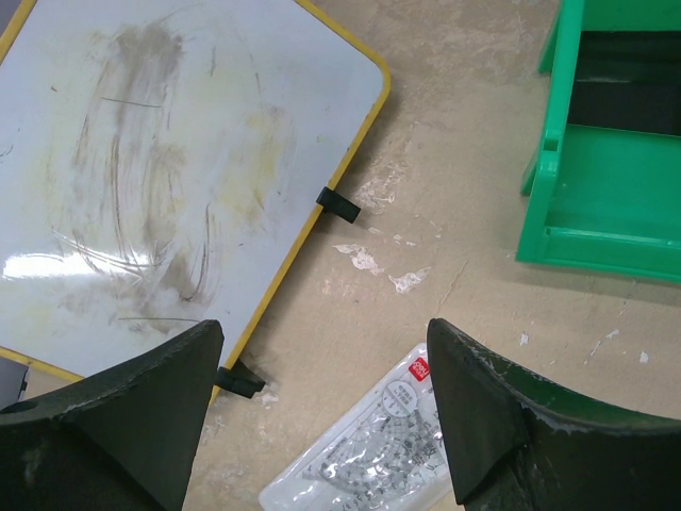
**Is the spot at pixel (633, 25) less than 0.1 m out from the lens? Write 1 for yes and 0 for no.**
0

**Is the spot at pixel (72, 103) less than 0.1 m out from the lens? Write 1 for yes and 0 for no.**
0

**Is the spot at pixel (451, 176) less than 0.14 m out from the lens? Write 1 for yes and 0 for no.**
0

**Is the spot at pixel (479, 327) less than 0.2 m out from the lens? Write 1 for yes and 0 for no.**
0

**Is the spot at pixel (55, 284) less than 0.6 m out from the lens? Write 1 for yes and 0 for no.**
1

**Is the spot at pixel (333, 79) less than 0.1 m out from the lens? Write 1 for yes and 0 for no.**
0

